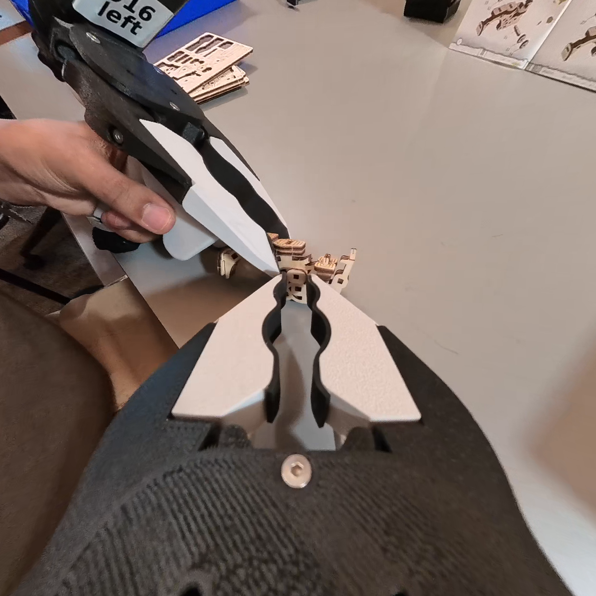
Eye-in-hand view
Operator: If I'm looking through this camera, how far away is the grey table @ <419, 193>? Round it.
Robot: Approximately 8 inches
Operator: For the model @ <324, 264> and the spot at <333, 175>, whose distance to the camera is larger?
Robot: The spot at <333, 175>
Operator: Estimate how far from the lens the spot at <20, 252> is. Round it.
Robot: Approximately 43 inches
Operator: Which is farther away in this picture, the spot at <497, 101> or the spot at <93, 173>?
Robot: The spot at <497, 101>
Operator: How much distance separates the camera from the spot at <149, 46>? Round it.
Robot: Approximately 14 inches
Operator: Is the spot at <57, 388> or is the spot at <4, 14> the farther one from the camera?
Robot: The spot at <4, 14>
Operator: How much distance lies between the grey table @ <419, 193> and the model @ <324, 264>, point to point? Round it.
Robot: Approximately 5 inches
